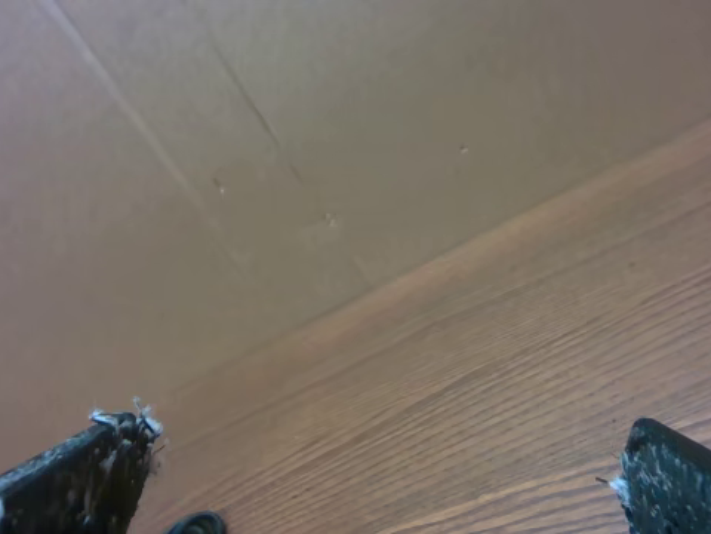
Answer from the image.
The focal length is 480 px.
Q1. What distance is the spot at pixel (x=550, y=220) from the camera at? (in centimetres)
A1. 53.5 cm

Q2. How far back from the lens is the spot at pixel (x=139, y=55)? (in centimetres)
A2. 57.7 cm

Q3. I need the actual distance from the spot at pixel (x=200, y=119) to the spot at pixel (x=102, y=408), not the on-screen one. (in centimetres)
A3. 51.7 cm

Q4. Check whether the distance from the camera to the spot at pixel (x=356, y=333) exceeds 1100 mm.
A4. no

